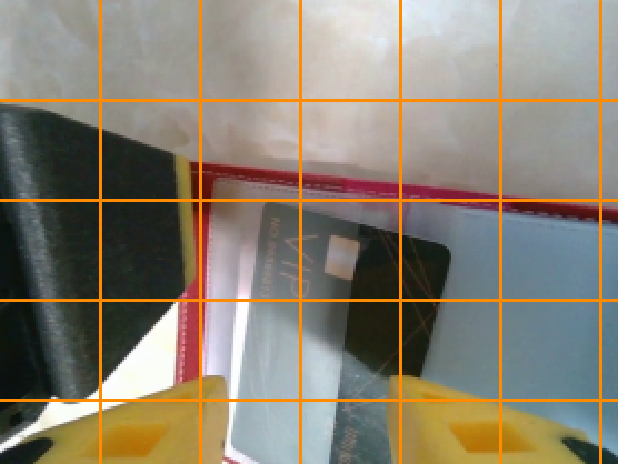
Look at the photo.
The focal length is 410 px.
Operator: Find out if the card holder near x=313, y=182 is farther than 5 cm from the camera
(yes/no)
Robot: Yes
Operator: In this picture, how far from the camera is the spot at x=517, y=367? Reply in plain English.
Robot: The distance from the camera to the spot at x=517, y=367 is 10.5 cm.
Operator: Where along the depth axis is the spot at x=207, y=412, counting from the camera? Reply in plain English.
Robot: The range from the camera to the spot at x=207, y=412 is 7.7 cm.
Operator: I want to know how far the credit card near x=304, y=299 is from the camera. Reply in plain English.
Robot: Along the camera's viewing axis, the credit card near x=304, y=299 is 12.8 cm out.
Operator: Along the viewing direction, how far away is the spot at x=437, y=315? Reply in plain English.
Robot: The spot at x=437, y=315 sits 11.1 cm from the camera.
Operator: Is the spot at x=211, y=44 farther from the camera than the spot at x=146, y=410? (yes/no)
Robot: Yes
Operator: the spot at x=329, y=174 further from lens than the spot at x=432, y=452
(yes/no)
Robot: Yes
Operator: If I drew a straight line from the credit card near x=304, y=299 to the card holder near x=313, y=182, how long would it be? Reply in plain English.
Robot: Straight-line distance, the credit card near x=304, y=299 to the card holder near x=313, y=182: 3.7 cm.
